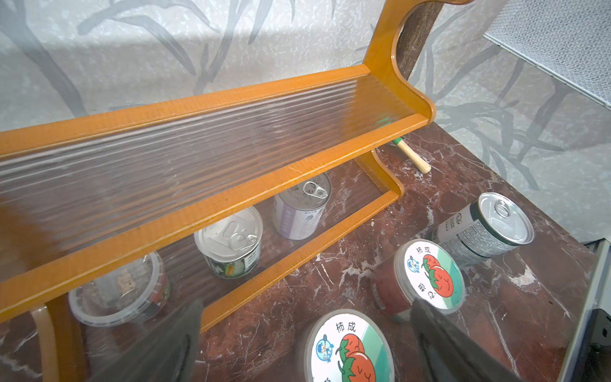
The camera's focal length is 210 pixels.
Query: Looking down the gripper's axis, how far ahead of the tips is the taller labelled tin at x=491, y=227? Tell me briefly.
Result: 16.4 cm along the approach axis.
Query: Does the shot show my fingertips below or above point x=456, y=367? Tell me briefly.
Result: The fingertips appear above point x=456, y=367 in the shot.
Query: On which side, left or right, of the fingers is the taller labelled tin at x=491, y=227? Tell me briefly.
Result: It's right for the taller labelled tin at x=491, y=227.
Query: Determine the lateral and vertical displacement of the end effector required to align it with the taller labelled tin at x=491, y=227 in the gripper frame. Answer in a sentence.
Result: It's 24.2 cm right and 7.7 cm down in the gripper's frame.
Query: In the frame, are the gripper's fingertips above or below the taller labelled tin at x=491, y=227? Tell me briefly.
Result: In the frame, the gripper's fingertips are below the taller labelled tin at x=491, y=227.
